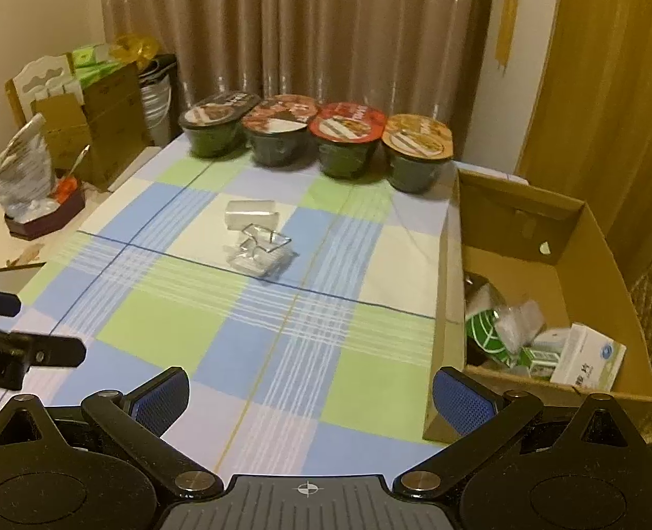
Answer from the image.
> Pixel x=371, y=463 is how far from the camera (mm)? No need to be exact. Format: JSON
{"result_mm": 331}
> Estimate the camera's range to pixel x=310, y=341. Report lengths in mm. No need to be exact. Format: JSON
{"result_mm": 437}
> How far is it from pixel x=198, y=164 over to pixel x=233, y=116 (mm)? No need to be exact. Format: JSON
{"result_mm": 118}
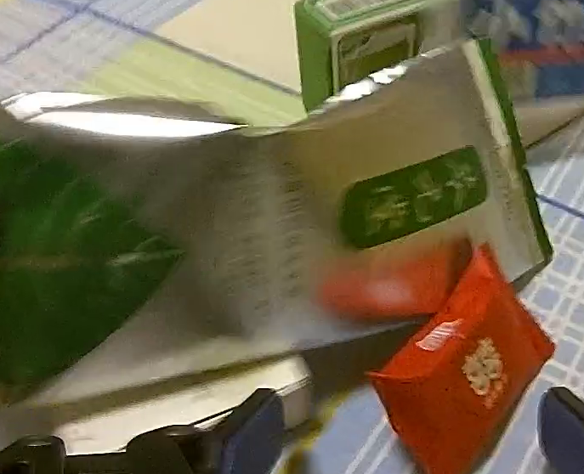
> Pixel x=377, y=362 is how far from the camera (mm)? No need to be exact. Format: JSON
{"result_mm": 197}
> Estimate the camera's range to pixel x=426, y=465. Report lengths in mm. No need to be exact. Format: JSON
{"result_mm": 160}
> How far is it from pixel x=143, y=341 over to pixel x=377, y=324 (mm)? No need to be exact. Format: JSON
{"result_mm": 65}
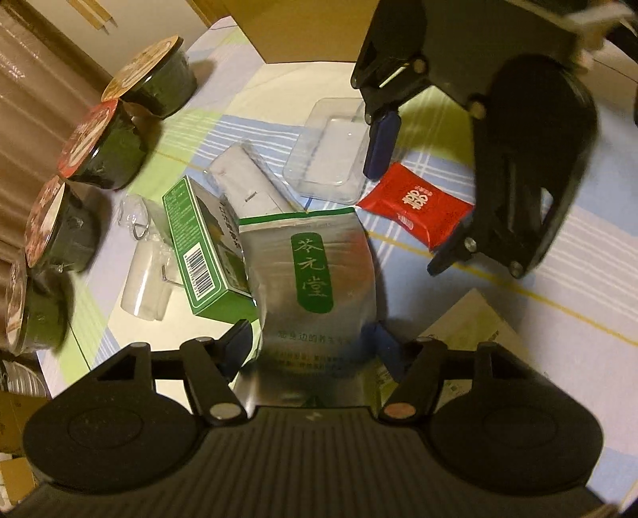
> Pixel x=307, y=388 is how far from the camera (mm)? No need to be exact. Format: JSON
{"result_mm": 105}
> Estimate the camera's range to pixel x=121, y=77. Report lengths in mm. No need to be exact. Format: JSON
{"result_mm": 343}
> How far is it from pixel x=307, y=388 over to pixel x=121, y=77 (mm)? No need to be exact. Format: JSON
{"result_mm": 518}
